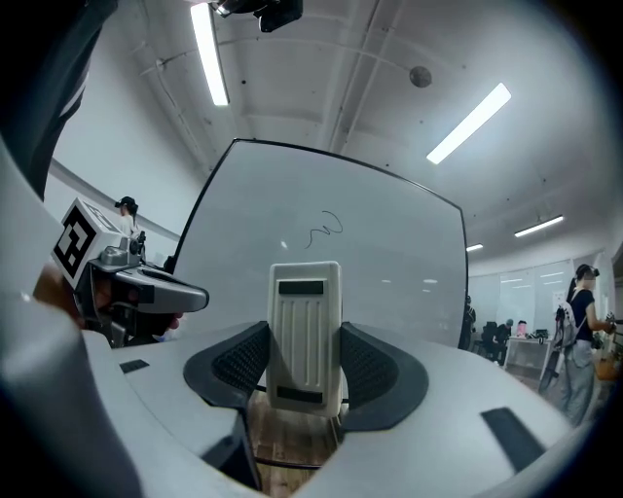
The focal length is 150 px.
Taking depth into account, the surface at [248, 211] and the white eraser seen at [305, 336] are 462 mm apart.
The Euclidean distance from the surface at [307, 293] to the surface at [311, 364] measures 51 mm.
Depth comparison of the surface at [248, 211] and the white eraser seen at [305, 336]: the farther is the surface at [248, 211].
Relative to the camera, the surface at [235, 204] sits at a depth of 465 mm.
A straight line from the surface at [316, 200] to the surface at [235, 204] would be 284 mm long.
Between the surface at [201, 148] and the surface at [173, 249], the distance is 1883 mm.
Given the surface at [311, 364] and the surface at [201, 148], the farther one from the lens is the surface at [201, 148].
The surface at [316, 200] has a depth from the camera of 494 mm.
